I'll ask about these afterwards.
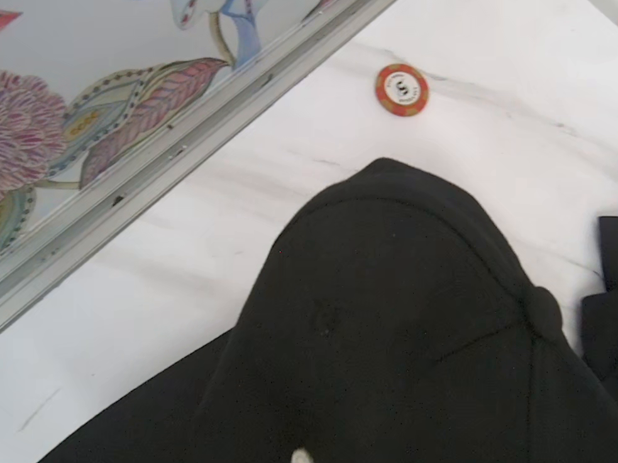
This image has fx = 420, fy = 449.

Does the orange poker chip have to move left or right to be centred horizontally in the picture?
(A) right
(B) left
B
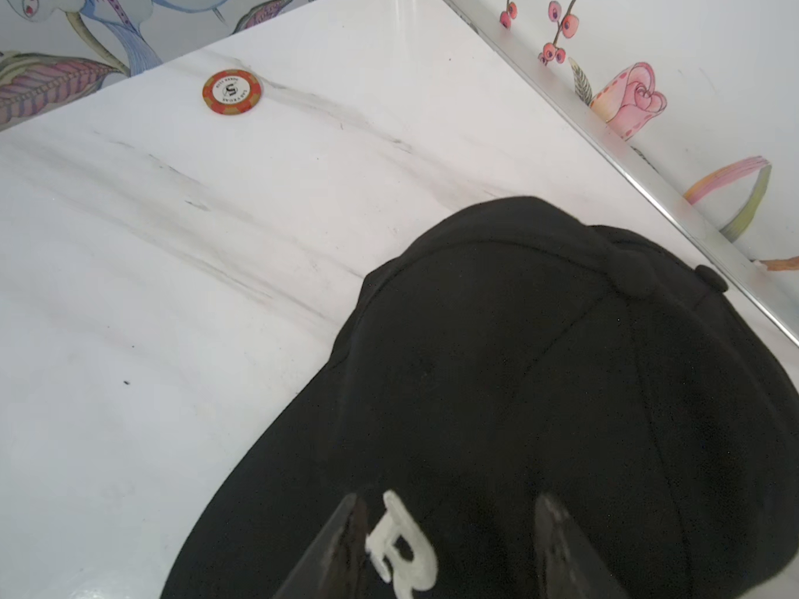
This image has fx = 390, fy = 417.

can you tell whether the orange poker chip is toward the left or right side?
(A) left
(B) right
A
